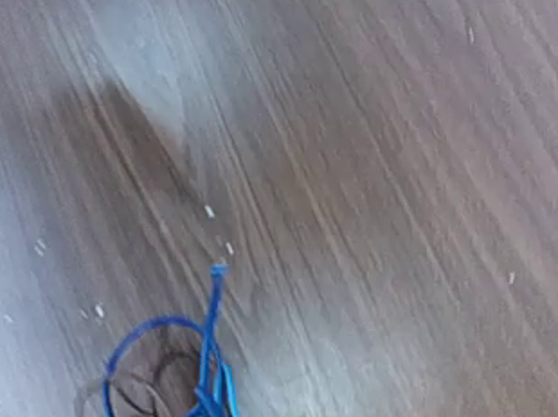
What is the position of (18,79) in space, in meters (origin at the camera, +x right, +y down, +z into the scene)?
(-0.152, -0.076, 0.330)

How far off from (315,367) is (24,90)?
0.733 ft

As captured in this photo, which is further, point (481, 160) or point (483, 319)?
point (481, 160)

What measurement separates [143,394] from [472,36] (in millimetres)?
277

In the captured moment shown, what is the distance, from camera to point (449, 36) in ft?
1.153

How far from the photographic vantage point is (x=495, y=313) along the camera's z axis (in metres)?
0.302

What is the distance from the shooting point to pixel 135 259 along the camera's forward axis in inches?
11.87

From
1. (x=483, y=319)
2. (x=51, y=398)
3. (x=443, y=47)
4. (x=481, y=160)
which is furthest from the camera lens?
(x=443, y=47)

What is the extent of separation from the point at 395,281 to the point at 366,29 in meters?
0.149

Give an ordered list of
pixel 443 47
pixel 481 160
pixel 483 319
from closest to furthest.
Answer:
pixel 483 319 < pixel 481 160 < pixel 443 47

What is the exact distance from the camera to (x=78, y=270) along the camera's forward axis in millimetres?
299

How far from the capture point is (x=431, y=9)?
35.7 centimetres

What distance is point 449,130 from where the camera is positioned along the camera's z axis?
332 millimetres

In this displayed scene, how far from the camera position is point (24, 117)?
0.323 meters

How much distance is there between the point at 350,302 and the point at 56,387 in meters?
0.152

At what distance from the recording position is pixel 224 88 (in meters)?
0.333

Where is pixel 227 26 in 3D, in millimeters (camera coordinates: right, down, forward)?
(-29, -107, 346)

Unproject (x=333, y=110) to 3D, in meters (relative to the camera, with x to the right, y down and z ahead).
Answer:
(0.030, -0.054, 0.332)

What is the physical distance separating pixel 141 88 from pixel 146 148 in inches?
1.44

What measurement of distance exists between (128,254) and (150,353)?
0.051m

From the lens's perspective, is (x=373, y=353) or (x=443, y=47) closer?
(x=373, y=353)

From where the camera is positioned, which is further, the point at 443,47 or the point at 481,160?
the point at 443,47

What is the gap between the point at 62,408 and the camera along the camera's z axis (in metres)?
0.277
